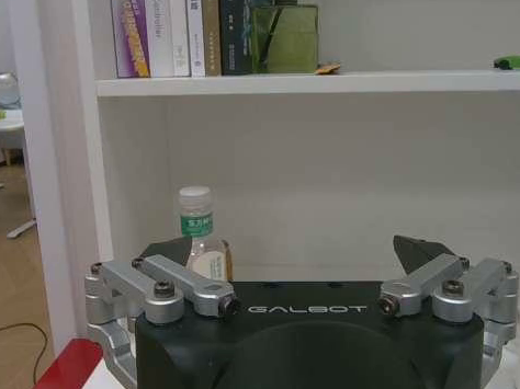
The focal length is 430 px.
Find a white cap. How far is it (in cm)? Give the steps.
Pixel: (193, 196)
Edge pixels: (179, 197), (211, 197)
Size in pixels = 211 − 179 = 32 px
Real size ≈ 3.9 cm
Depth = focal length × real size ÷ size in pixels = 430 × 3.9 ÷ 32 = 52.4 cm
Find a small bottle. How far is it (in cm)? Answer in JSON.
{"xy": [210, 256], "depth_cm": 54.1}
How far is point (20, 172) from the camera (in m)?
4.45
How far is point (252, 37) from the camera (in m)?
0.57
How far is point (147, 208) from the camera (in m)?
0.65
